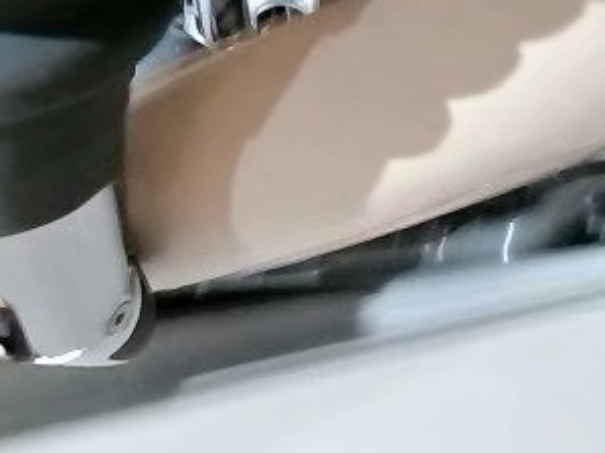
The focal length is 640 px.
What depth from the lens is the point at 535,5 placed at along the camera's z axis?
0.087m

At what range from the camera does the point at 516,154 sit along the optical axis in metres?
0.105

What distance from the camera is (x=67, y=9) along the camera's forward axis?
0.212ft

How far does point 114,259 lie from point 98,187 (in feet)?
0.059

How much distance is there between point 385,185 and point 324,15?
1.10 inches

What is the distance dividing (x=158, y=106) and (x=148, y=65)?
56 mm

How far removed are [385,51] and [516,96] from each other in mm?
20

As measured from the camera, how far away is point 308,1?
6.78 inches

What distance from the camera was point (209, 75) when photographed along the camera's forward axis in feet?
0.337

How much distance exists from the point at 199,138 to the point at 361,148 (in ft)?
0.088

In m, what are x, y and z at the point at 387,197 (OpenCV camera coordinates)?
(0.014, -0.005, 0.101)

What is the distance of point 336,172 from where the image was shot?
0.100m

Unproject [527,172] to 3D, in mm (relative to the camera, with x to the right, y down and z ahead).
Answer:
(42, -10, 120)

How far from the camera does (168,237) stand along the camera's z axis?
0.111 metres

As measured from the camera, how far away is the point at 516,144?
0.328ft

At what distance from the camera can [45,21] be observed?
0.210 ft

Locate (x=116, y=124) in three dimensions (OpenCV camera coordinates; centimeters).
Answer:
(-2.4, -1.3, 8.2)
